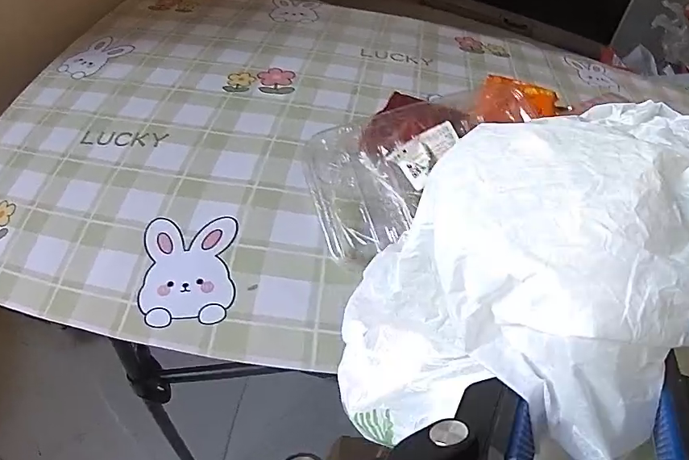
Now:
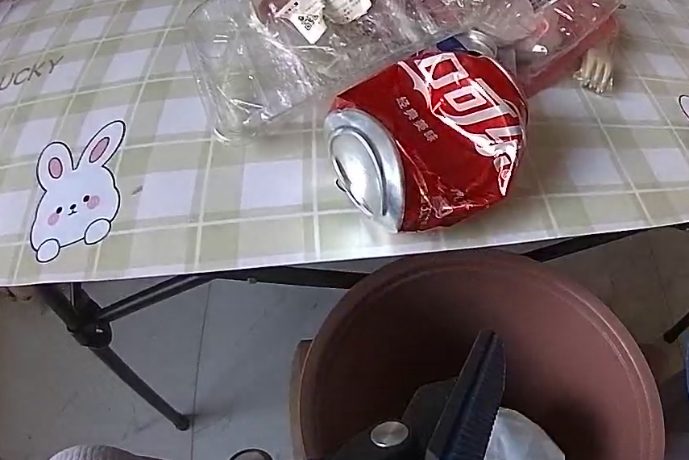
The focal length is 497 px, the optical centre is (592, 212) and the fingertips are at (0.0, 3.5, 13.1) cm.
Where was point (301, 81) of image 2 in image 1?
[407, 223]
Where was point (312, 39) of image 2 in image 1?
[417, 187]
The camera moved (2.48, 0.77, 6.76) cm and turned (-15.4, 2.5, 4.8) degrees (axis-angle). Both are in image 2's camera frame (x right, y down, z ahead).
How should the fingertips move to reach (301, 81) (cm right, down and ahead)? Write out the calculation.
Same point in image 1: (407, 223)
Lens distortion: too large to triangulate
Depth ≈ 25.3 cm
Right of the camera ≈ -17.4 cm
Down from the camera ≈ -7.8 cm
Offset = (right, down, depth) − fingertips = (-17.4, -7.8, 25.3) − (0.0, 3.5, 13.1) = (-17.4, -11.3, 12.2) cm
Between the fingers? no
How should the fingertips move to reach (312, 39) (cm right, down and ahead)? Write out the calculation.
Same point in image 1: (417, 187)
Lens distortion: too large to triangulate
Depth ≈ 25.7 cm
Right of the camera ≈ -17.2 cm
Down from the camera ≈ -10.6 cm
Offset = (right, down, depth) − fingertips = (-17.2, -10.6, 25.7) − (0.0, 3.5, 13.1) = (-17.2, -14.1, 12.6) cm
Between the fingers? no
